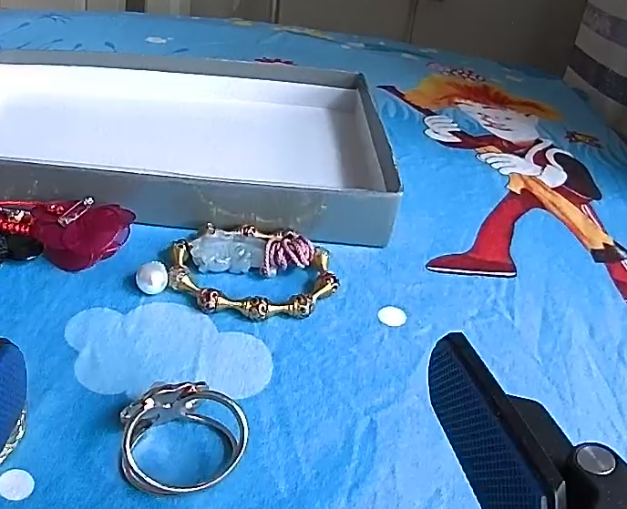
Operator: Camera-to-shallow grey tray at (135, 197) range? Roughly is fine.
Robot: 264 millimeters
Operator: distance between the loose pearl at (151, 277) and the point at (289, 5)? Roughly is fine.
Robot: 803 millimeters
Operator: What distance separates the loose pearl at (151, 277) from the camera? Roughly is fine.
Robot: 234 millimeters
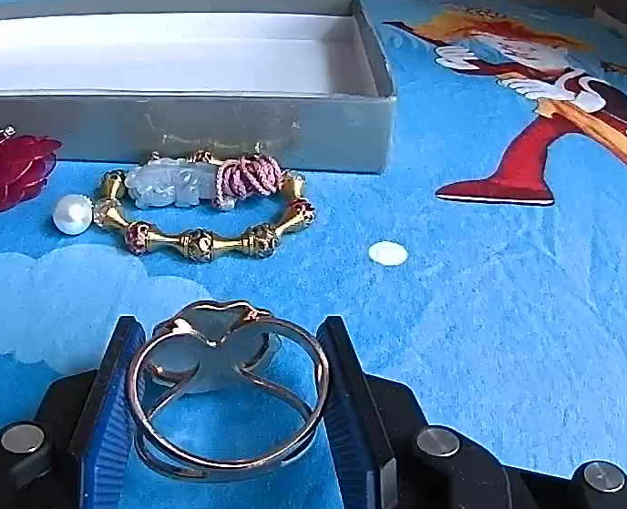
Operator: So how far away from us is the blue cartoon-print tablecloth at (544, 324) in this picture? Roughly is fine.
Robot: 163 millimeters
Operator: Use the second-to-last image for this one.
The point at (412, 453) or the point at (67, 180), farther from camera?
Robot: the point at (67, 180)
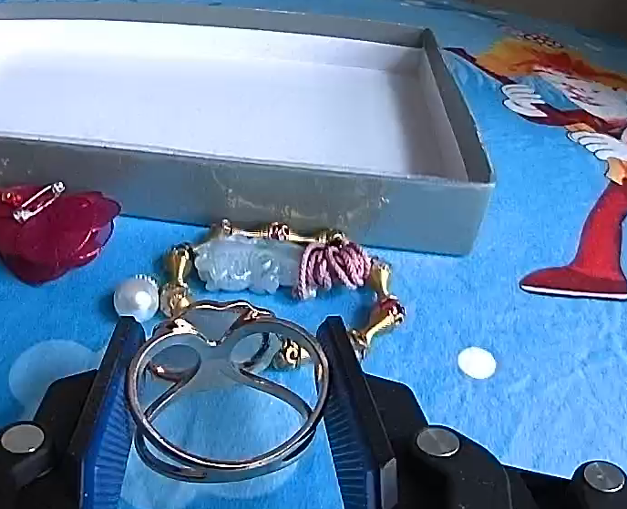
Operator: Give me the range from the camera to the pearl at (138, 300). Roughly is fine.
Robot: 162 millimeters
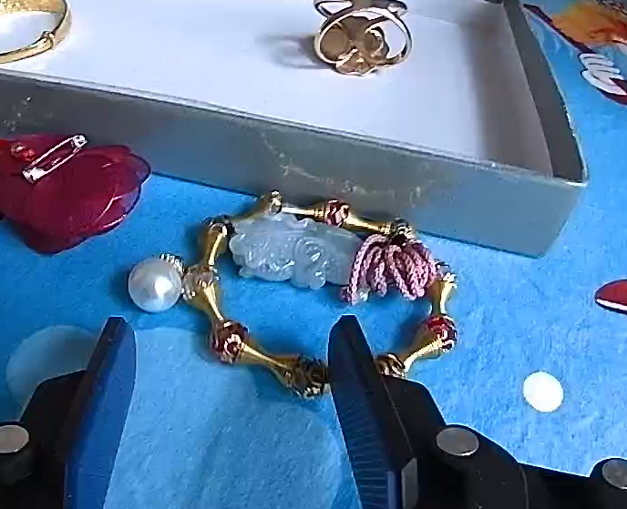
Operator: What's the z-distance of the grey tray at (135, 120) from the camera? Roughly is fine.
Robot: 159 millimeters
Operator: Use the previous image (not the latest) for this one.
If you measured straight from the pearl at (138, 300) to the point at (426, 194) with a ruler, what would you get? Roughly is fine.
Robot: 100 millimeters
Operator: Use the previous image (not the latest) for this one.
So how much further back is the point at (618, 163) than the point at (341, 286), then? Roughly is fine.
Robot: 97 millimeters
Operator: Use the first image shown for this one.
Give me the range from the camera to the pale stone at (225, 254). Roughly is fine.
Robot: 253 millimeters
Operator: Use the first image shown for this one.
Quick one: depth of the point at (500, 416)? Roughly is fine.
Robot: 88 millimeters
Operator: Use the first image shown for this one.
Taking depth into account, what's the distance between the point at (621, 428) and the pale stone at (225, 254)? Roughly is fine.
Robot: 196 millimeters
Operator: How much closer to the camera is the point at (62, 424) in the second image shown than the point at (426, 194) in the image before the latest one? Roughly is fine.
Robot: 105 millimeters
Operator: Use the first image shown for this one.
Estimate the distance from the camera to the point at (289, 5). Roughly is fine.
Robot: 905 millimeters
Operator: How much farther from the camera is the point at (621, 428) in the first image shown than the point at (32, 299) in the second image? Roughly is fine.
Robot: 55 millimeters
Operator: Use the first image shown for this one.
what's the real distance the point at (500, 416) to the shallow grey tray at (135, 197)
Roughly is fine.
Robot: 219 millimeters
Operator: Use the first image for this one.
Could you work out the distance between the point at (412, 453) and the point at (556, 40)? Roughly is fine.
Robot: 862 millimeters
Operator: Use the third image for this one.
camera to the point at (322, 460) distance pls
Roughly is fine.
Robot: 140 millimeters
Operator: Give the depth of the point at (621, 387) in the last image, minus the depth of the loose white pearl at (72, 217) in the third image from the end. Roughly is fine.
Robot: -29 millimeters
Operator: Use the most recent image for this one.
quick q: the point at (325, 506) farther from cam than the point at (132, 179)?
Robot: no
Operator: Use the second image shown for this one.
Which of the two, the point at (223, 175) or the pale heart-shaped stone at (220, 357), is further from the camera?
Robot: the point at (223, 175)
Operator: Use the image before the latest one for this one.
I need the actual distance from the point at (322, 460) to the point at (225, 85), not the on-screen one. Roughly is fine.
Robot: 215 millimeters
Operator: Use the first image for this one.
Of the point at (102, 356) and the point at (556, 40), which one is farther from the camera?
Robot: the point at (556, 40)
